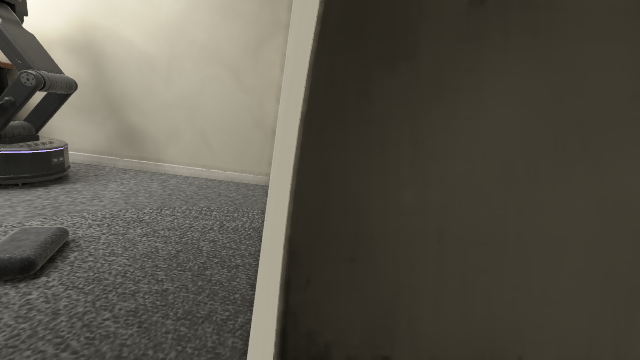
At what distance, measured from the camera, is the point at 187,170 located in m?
2.238

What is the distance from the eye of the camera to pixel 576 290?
63 mm

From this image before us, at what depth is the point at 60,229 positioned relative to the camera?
3.454 ft

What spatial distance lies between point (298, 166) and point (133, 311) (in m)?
0.747

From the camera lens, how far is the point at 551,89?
0.075 m

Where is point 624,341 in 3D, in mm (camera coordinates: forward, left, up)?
(54, -68, -36)

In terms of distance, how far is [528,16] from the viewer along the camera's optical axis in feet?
0.281

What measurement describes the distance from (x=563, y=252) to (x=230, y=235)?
58.18 inches

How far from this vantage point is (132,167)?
2.156 m

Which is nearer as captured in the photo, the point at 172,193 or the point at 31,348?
the point at 31,348

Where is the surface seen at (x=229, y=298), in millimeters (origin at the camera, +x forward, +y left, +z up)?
(946, 353, -462)

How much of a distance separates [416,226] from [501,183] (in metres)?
0.053

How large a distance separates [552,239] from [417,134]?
86 mm

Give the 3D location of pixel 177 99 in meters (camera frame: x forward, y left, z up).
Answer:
(2.084, 1.225, 0.692)

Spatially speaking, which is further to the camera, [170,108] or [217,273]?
[170,108]

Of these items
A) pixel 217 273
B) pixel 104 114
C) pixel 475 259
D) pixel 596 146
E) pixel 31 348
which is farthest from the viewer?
pixel 104 114

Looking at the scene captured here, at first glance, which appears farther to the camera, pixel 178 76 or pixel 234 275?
pixel 178 76

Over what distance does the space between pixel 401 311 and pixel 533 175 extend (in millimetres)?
99

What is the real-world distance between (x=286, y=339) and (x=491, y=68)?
2.020 feet

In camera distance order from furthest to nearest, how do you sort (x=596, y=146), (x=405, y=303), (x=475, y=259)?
(x=405, y=303) → (x=475, y=259) → (x=596, y=146)

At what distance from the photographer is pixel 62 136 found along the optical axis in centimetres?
202.1

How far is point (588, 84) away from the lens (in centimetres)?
6.7

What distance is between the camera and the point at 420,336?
0.119m
